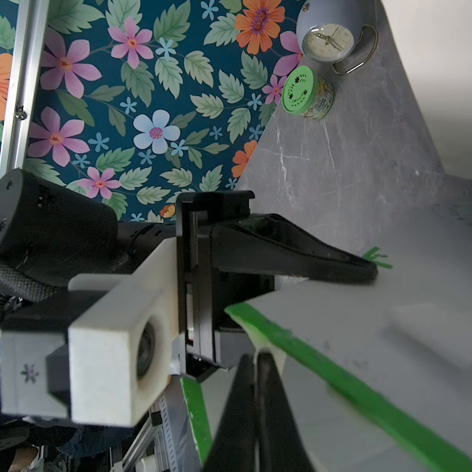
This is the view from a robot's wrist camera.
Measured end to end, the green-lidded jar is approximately 8 centimeters.
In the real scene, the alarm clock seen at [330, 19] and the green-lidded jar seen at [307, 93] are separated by 9 centimeters, point to point.
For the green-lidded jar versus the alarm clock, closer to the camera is the alarm clock.
